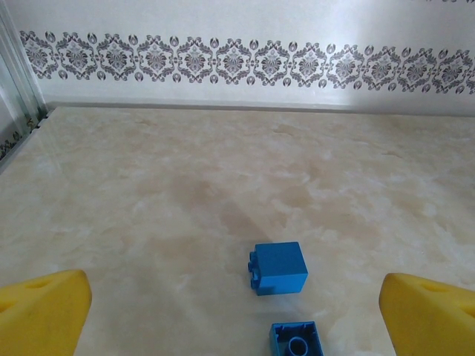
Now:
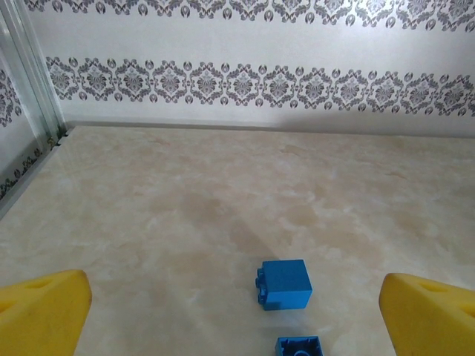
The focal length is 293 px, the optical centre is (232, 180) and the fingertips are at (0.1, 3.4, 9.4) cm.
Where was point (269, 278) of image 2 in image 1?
[262, 262]
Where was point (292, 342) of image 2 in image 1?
[287, 328]
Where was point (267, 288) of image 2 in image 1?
[260, 272]
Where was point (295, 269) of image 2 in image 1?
[290, 252]
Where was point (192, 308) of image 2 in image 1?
[181, 294]
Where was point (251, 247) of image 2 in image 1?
[243, 230]
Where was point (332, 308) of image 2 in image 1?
[328, 291]
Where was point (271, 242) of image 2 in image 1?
[264, 225]
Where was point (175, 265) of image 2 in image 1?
[163, 250]
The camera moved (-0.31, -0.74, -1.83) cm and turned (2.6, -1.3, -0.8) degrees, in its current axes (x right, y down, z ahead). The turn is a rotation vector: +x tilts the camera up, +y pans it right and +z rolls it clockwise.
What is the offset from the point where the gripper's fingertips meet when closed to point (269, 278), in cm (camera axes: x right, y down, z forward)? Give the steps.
Match in image 1: (262, 262)
Lens distortion: small
Without the rotation = (262, 262) rotated by (-2.6, 1.3, 0.8) degrees = (268, 277)
Disparity in x = 268 - 269 = -1 px, too small to triangulate
Estimated depth: about 25.3 cm
Right of the camera = (x - centre x) * depth / focal length = (269 - 232) * 25.3 / 293 = 3.2 cm
Down from the camera = (y - centre y) * depth / focal length = (278 - 180) * 25.3 / 293 = 8.5 cm
Offset = (right, down, depth) - fingertips = (3.2, 8.5, 25.3) - (0.1, 3.4, 9.4) = (3.1, 5.1, 15.9) cm
Would closing now pinch that exact spot? no
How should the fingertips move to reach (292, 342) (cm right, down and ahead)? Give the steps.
Match in image 1: (287, 328)
Lens distortion: small
Without the rotation = (287, 328) rotated by (-2.6, 1.3, 0.8) degrees = (293, 347)
Disparity in y = 347 - 342 = 5 px, too small to triangulate
Estimated depth: about 22.3 cm
Right of the camera: about 4.6 cm
Down from the camera: about 12.5 cm
Offset = (right, down, depth) - fingertips = (4.6, 12.5, 22.3) - (0.1, 3.4, 9.4) = (4.5, 9.1, 12.9) cm
Would closing now pinch that exact spot? no
